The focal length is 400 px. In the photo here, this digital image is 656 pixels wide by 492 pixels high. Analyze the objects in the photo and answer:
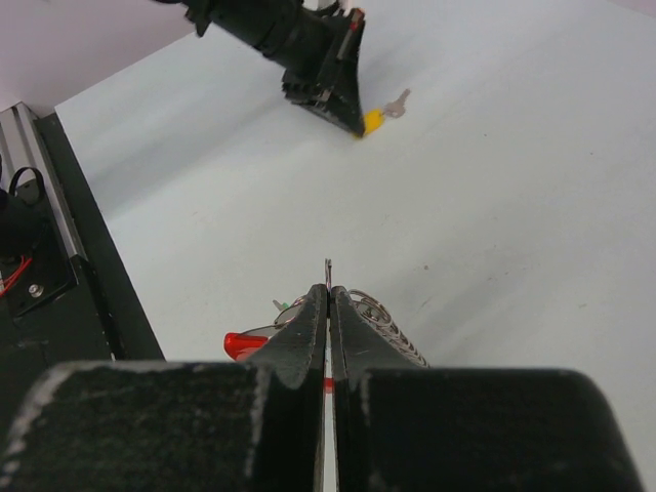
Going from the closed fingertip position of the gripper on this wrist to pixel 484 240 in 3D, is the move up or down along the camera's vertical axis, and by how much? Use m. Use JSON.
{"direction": "up", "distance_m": 0.025}

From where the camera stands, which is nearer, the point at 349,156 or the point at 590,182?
the point at 590,182

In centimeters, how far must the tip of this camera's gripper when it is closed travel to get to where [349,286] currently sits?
23.4

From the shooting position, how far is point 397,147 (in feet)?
1.512

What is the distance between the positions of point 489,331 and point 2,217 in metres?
0.501

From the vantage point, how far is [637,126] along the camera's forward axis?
0.417 meters

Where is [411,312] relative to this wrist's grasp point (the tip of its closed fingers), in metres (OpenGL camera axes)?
(0.072, -0.040, -0.209)

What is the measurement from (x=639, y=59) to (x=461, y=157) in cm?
24.9

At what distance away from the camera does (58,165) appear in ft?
1.833

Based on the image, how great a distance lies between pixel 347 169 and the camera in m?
0.456

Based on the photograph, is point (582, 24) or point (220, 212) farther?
point (582, 24)

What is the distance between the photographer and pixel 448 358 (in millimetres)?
333

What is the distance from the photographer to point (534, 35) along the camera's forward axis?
1.695ft

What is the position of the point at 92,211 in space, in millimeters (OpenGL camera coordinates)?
(-301, 46, -499)

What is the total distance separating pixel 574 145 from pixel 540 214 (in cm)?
10.0

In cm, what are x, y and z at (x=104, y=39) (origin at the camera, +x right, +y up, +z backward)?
(-36.0, 32.9, -62.4)

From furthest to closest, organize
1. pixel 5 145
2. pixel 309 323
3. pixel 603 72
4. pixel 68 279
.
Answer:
pixel 5 145
pixel 603 72
pixel 68 279
pixel 309 323

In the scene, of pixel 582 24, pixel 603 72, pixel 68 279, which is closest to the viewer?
pixel 68 279

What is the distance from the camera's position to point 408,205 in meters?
0.417

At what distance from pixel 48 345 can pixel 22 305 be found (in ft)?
0.214

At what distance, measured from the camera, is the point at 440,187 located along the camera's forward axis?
1.386 feet

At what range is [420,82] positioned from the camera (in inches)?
20.03

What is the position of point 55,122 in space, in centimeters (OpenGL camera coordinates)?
(-42.8, 19.5, -61.3)

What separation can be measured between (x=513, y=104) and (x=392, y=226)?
21.7 centimetres

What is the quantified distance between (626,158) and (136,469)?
495 millimetres

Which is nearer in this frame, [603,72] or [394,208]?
[394,208]

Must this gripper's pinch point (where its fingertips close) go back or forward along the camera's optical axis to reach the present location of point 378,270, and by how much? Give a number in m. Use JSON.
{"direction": "forward", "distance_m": 0.236}
